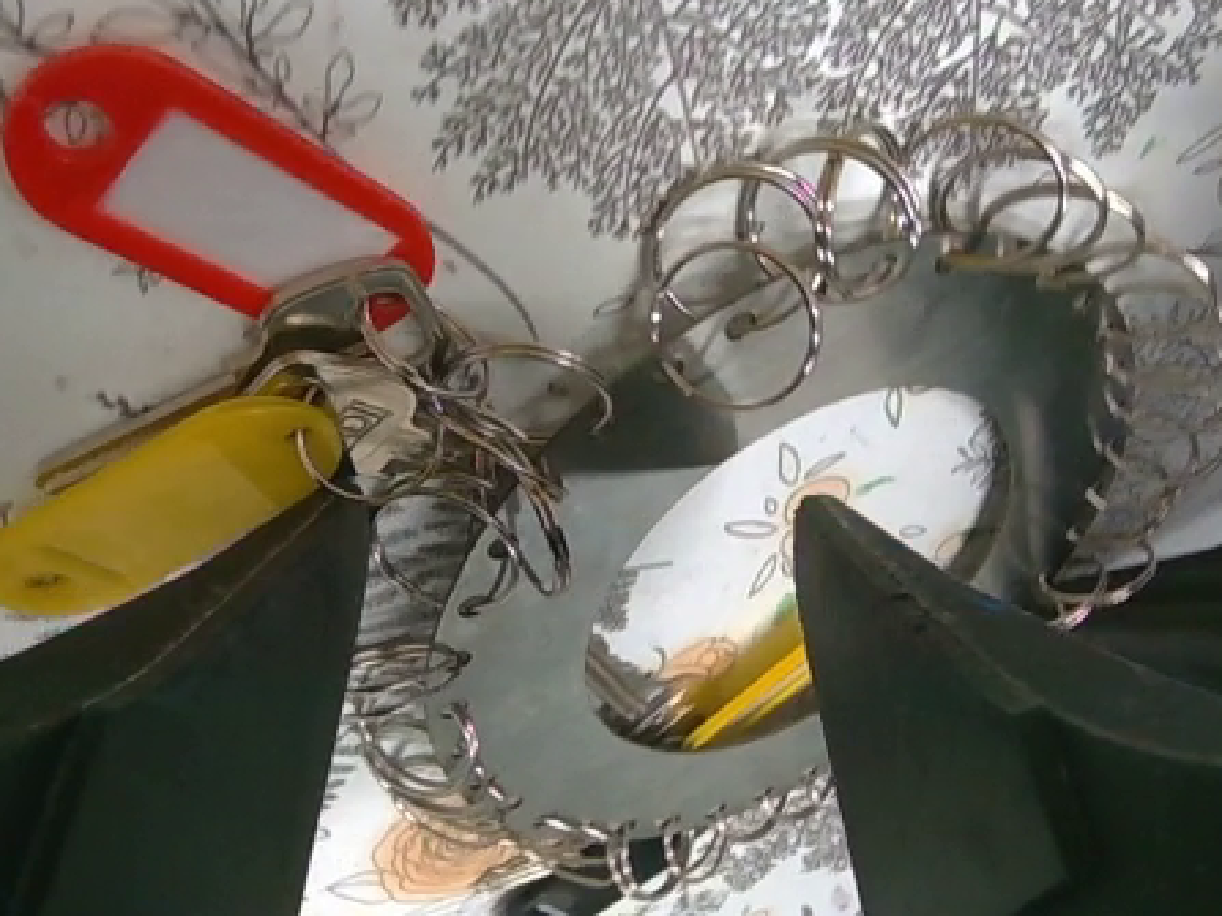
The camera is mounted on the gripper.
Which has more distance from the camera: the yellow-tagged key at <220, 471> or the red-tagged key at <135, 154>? The yellow-tagged key is further.
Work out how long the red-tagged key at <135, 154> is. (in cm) Approximately 3.8 cm.
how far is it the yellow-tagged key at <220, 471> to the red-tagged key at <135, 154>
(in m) About 0.041 m apart.
